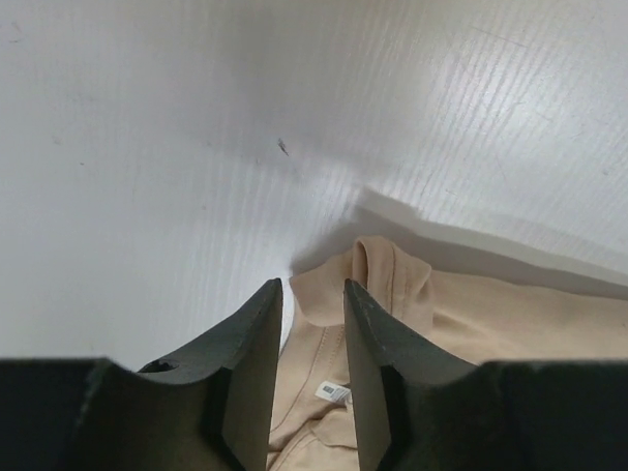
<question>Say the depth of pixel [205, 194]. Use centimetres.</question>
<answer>Approximately 19.2cm.</answer>
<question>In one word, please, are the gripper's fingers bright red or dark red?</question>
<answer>Black</answer>
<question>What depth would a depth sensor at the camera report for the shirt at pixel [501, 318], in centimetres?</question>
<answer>Approximately 20.6cm.</answer>
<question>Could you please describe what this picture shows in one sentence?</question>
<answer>A crumpled beige piece of fabric, possibly a garment, lies on a scuffed white surface, with two black gripper fingers in front of it.</answer>
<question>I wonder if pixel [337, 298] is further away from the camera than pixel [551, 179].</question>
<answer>Yep.</answer>
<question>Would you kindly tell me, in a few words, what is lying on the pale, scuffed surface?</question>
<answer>A crumpled beige cloth</answer>
